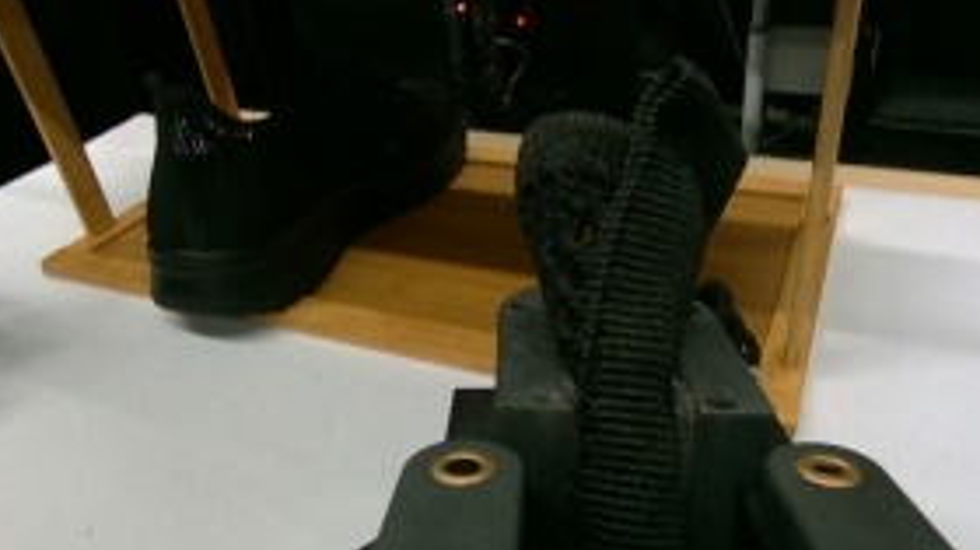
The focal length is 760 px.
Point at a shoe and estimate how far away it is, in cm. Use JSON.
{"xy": [271, 187], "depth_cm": 40.1}
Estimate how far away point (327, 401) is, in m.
0.36
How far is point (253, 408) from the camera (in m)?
0.36
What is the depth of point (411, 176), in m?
0.50
